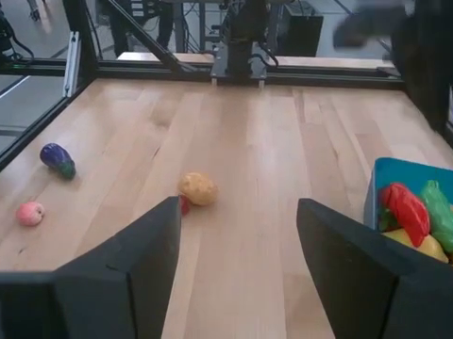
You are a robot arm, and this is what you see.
Using clock directions with 12 straight ahead, is the red pepper at pixel <400, 201> nearer 3 o'clock or 9 o'clock for someone behind the camera facing the same way?
=> 3 o'clock
If something is placed just right of the tan potato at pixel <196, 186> in the picture, is it on the side of the tan potato that faces the red pepper at pixel <400, 201>?
=> yes
